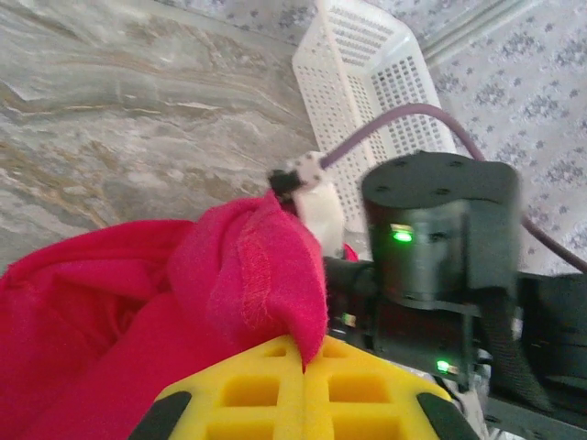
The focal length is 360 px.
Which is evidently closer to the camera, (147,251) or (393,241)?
(393,241)

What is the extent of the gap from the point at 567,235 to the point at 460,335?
21.83 inches

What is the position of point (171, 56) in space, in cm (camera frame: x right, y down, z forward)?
(-14.3, -18.5, 40.3)

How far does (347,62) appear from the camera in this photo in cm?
61.8

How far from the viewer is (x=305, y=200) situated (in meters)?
0.24

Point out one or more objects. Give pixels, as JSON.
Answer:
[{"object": "t-shirt", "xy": [257, 275]}]

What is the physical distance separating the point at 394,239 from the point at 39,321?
234 mm

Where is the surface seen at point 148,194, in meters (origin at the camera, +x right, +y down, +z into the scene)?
(-0.144, -0.025, 0.345)

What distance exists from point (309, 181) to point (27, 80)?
26.1 cm

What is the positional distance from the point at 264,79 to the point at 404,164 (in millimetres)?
367

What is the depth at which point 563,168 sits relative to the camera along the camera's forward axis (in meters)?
0.58

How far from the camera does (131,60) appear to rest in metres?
0.37

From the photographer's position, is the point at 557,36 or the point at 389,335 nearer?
the point at 389,335

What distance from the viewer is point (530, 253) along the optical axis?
0.63m

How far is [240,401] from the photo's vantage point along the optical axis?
72 millimetres

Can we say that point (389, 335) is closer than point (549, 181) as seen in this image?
Yes

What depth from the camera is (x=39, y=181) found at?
0.943 ft

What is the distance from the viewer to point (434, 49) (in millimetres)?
688
